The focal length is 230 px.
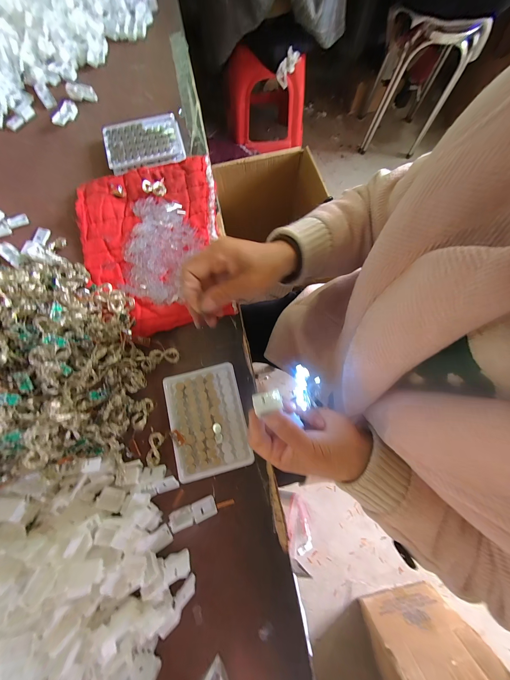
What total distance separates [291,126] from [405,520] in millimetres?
1546

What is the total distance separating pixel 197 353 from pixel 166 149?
14.82 inches

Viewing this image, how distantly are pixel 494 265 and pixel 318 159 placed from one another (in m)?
1.54

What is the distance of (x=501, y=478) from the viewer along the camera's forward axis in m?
0.16

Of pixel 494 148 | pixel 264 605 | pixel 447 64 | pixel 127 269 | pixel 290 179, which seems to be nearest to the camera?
pixel 494 148

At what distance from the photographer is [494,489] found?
0.16m

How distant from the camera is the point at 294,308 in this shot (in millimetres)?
460

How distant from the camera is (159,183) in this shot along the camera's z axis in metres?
0.39

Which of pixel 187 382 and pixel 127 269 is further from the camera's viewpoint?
pixel 127 269

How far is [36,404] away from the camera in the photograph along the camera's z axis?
0.25 meters

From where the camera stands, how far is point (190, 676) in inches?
9.68

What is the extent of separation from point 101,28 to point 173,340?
723 millimetres

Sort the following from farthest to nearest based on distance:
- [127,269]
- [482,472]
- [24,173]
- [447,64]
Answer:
[447,64] > [24,173] > [127,269] > [482,472]

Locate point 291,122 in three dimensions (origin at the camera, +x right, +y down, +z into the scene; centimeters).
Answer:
(18.0, -106.7, 113.0)

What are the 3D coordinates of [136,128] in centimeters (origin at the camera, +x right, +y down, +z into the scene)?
(-21.4, -38.4, 41.7)

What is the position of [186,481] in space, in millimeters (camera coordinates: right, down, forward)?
(-84, 174, 282)

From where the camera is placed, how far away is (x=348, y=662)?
2.639ft

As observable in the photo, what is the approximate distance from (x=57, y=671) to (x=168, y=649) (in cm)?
10.1

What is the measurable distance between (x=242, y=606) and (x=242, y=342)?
12.54 inches

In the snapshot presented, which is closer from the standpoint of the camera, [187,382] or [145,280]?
[187,382]

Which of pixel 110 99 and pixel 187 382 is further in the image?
pixel 110 99

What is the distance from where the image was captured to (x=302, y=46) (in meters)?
0.86

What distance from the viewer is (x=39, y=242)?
1.240 feet
